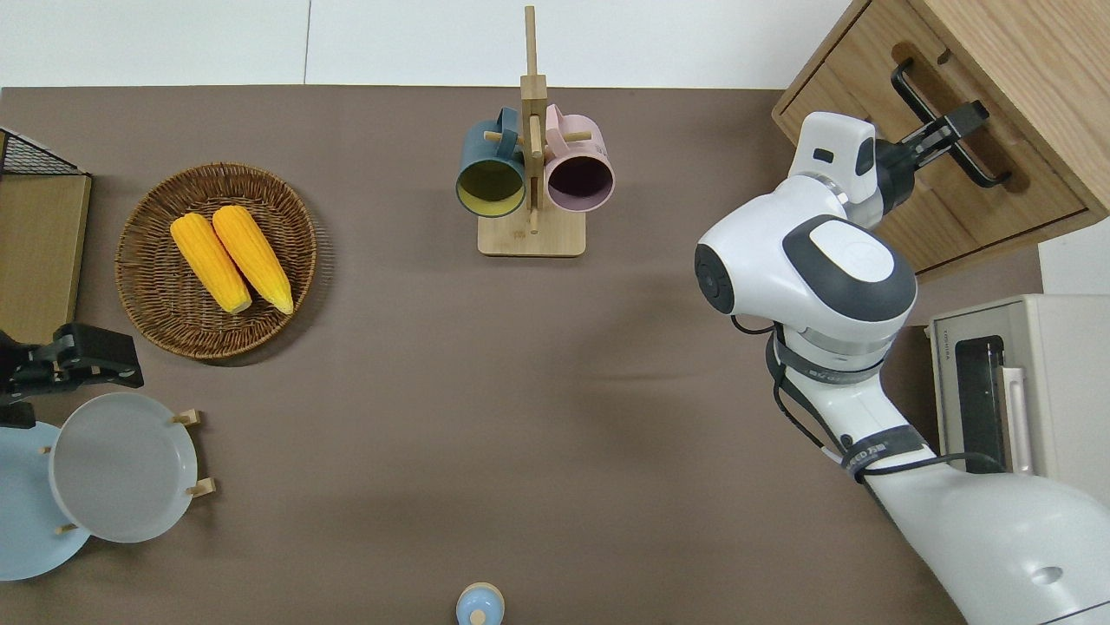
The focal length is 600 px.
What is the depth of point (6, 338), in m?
0.410
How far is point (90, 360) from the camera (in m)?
0.440
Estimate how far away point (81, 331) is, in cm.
43.6
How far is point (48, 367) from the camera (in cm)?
43.0
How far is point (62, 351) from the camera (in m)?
0.429
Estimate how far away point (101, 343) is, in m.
0.450
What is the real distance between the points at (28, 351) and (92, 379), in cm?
5.3
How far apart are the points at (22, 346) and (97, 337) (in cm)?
4.2
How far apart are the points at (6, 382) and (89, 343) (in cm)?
5.2
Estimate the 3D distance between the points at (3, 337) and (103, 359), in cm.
5.8
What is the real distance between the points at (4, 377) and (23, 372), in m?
0.022
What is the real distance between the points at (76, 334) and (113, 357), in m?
0.031
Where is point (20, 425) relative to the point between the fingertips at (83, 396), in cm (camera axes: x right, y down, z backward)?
-3.5, 2.1, 2.2
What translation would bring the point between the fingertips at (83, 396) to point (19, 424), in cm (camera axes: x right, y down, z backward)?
-3.5, 2.0, 2.2
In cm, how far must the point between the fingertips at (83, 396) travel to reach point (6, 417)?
5.1
